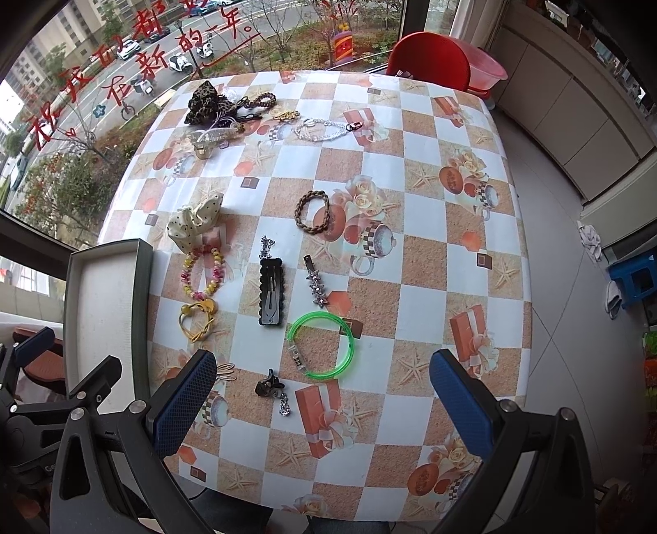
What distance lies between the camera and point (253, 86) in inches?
16.17

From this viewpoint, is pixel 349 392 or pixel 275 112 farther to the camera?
pixel 275 112

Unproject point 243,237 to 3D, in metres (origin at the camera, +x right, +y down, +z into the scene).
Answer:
(-0.105, -0.058, 0.324)

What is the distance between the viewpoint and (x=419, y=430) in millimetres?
254

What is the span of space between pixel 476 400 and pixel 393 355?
0.22 meters

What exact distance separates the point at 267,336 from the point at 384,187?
253mm

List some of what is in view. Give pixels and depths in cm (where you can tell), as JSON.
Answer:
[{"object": "silver chain", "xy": [328, 129]}, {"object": "bead bracelet", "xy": [203, 270]}, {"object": "small dark charm", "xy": [272, 390], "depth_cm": 27.1}, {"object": "yellow hair tie", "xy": [197, 318]}, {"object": "braided band", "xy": [313, 211]}, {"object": "red chair", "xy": [427, 61]}]

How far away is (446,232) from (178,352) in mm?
398

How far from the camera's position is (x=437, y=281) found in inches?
11.69

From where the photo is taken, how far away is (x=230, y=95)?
15.52 inches

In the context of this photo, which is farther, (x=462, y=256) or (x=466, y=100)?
(x=466, y=100)

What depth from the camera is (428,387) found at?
26.7 centimetres

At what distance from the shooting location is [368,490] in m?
0.24

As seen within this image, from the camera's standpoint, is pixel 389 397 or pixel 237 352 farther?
pixel 237 352

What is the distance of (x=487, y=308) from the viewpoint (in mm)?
281

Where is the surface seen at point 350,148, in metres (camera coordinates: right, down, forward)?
(0.044, -0.203, 0.351)

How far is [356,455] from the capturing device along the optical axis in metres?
0.25

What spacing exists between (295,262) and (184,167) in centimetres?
27.4
